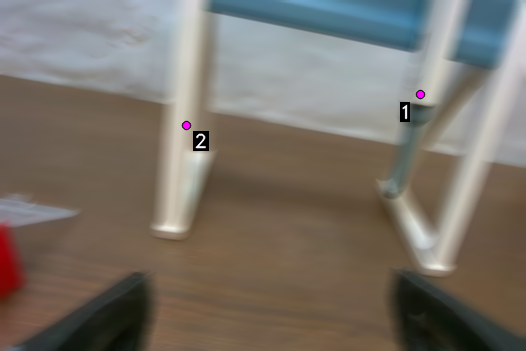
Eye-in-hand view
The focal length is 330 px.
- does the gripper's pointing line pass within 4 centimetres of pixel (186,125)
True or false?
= false
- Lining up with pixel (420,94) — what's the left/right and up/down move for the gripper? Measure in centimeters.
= right by 11.9 and up by 0.8
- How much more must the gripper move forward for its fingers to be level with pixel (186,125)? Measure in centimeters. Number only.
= 21.1
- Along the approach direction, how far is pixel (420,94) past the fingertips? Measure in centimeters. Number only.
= 20.3
